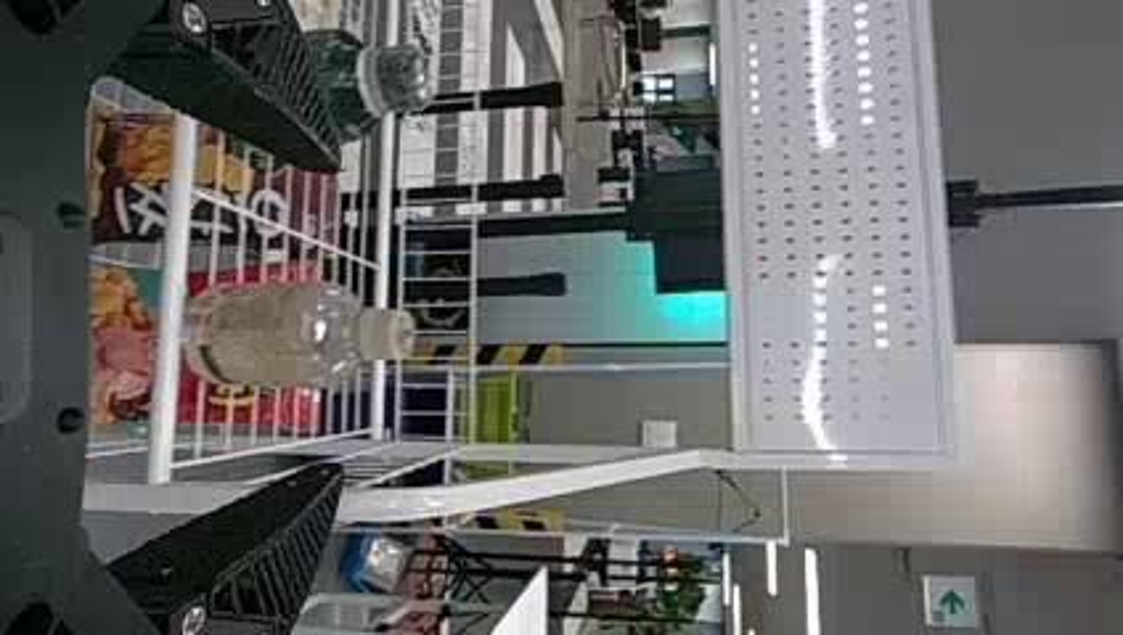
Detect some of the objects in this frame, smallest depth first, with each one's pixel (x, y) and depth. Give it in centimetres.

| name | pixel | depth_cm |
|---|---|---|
| clear plastic bottle | [279, 334] | 31.8 |
| clear plastic bottle | [361, 83] | 35.0 |
| white perforated metal panel | [838, 268] | 51.8 |
| yellow-green chair | [496, 406] | 193.7 |
| green exit sign | [949, 601] | 263.1 |

